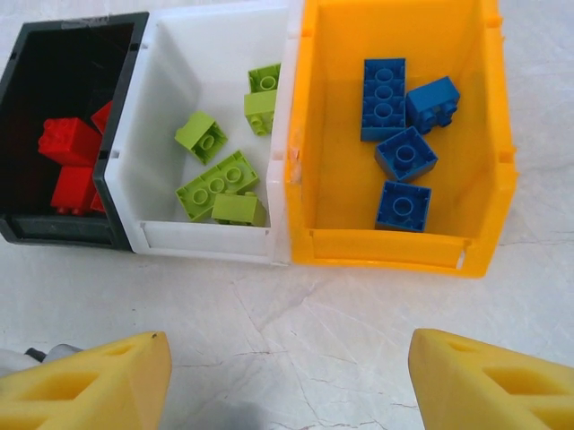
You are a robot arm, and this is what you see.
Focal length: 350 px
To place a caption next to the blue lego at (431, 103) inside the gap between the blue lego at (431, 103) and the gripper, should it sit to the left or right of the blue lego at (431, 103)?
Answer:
Left
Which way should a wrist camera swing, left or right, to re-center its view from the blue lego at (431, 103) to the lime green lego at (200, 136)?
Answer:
Left
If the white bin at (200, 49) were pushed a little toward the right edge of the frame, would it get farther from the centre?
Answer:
No
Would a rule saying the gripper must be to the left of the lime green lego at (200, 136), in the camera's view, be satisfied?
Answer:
No
